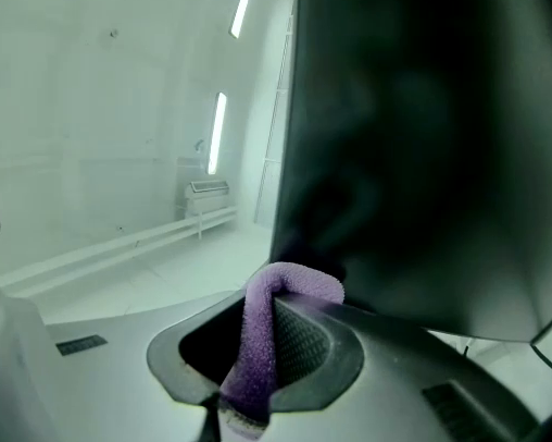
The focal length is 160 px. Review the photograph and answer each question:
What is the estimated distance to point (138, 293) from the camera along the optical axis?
1.28m

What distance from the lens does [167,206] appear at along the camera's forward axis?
8.018 feet

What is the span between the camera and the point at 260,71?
225.3 centimetres

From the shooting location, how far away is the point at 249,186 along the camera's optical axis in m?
2.94

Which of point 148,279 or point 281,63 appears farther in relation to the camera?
point 281,63

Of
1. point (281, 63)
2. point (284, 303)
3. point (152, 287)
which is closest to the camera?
point (284, 303)

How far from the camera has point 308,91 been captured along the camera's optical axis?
0.06m

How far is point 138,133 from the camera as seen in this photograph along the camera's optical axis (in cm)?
159.8

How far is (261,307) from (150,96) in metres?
2.86

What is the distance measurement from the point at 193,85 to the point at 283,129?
1.75 metres

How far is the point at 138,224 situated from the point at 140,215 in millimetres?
155

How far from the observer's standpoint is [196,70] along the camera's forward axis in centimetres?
195.1

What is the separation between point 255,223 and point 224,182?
3.388 feet

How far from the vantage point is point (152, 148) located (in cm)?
188.2

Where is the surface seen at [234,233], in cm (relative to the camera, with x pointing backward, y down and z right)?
(-311.0, 24.9, -80.6)

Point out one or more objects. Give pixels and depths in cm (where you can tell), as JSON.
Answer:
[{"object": "cloth", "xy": [266, 340], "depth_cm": 8.8}, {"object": "dark monitor", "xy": [429, 117]}]

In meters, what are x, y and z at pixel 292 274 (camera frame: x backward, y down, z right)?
(-0.105, 0.035, 0.011)

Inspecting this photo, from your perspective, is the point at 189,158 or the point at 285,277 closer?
the point at 285,277
